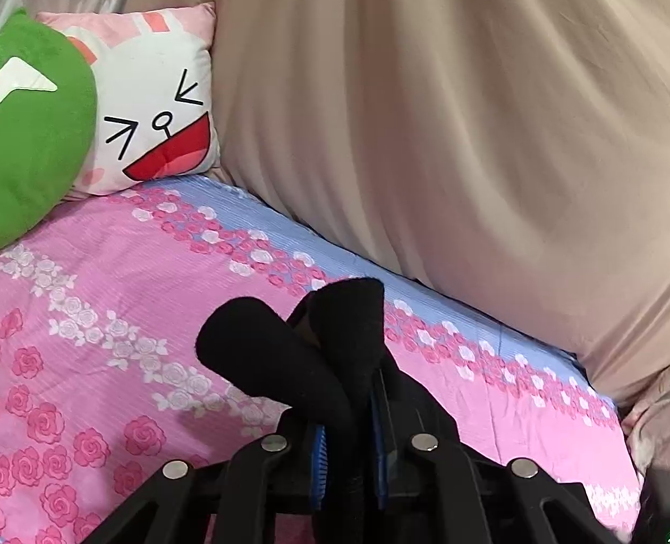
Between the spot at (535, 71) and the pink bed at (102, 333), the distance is 632 mm.
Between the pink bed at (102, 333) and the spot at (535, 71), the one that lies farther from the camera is the spot at (535, 71).
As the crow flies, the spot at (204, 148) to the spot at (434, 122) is 427 mm.
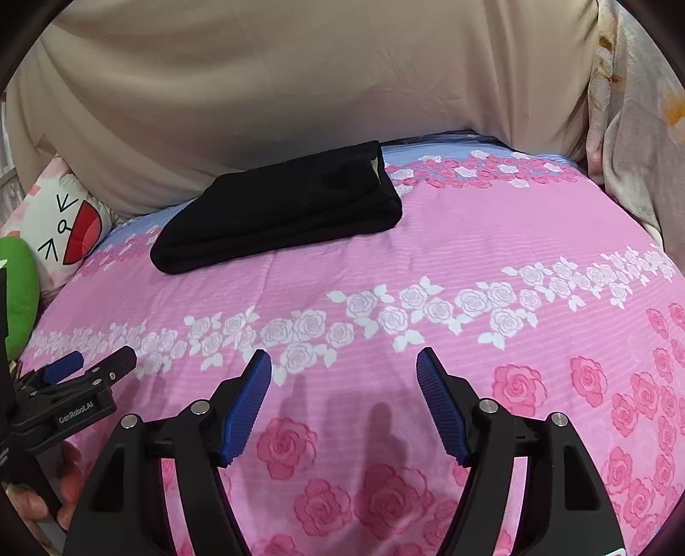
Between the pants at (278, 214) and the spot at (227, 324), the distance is 115 mm.
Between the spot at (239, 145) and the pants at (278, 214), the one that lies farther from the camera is the spot at (239, 145).
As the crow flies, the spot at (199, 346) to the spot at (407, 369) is 157 mm.
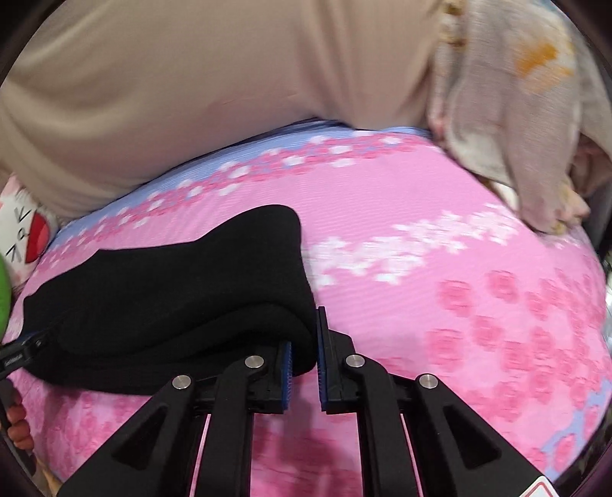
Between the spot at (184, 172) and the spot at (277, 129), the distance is 236 mm.
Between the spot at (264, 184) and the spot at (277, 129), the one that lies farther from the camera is the spot at (277, 129).
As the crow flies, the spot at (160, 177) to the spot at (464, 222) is 637 mm.
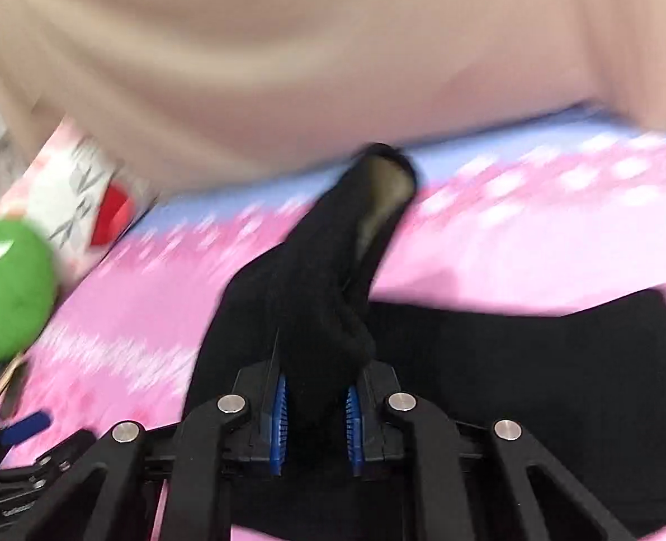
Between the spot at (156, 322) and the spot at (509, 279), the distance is 429 mm.
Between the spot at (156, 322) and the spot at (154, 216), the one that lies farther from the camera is the spot at (154, 216).
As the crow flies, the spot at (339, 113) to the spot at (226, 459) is 475 mm.
